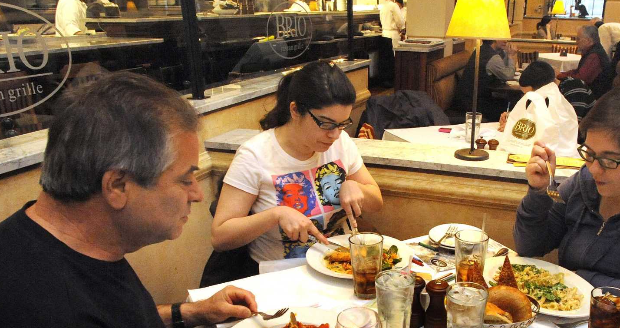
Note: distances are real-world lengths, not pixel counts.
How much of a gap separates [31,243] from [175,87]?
7.50 feet

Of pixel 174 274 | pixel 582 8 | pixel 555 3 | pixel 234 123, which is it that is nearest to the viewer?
pixel 174 274

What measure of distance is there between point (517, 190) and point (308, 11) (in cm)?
277

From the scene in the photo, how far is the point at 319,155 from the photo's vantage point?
2151 millimetres

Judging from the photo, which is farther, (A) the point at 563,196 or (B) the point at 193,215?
(B) the point at 193,215

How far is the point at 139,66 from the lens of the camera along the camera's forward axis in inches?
120

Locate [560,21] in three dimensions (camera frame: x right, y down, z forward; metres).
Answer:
(8.33, -4.73, 15.67)

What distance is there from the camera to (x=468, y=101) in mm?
5763

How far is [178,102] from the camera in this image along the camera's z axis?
1.11 metres

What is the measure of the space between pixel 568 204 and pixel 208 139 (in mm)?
1987

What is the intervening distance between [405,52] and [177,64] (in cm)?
361

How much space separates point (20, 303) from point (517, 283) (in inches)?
50.8

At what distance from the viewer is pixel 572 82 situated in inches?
160

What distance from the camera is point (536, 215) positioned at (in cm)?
170

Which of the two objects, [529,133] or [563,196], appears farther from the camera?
[529,133]

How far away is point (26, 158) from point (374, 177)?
1523 millimetres

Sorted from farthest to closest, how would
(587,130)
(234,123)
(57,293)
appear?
(234,123) > (587,130) > (57,293)

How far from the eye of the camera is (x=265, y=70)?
13.2ft

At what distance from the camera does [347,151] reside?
2236 mm

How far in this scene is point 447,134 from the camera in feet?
11.8

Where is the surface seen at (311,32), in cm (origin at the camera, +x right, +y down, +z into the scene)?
(2, -118, 445)

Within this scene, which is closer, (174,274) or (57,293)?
(57,293)

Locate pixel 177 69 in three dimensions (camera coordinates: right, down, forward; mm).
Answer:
(-820, -588, 3167)
